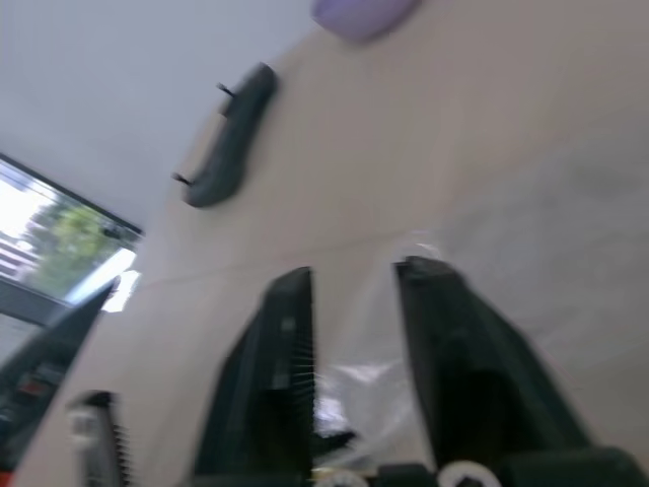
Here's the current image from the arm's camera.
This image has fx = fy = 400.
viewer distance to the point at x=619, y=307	107 millimetres
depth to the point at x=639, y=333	101 millimetres
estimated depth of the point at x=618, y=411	95 millimetres
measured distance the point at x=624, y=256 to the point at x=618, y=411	44 millimetres
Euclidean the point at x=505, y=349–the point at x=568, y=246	79 millimetres
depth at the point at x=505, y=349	64 millimetres
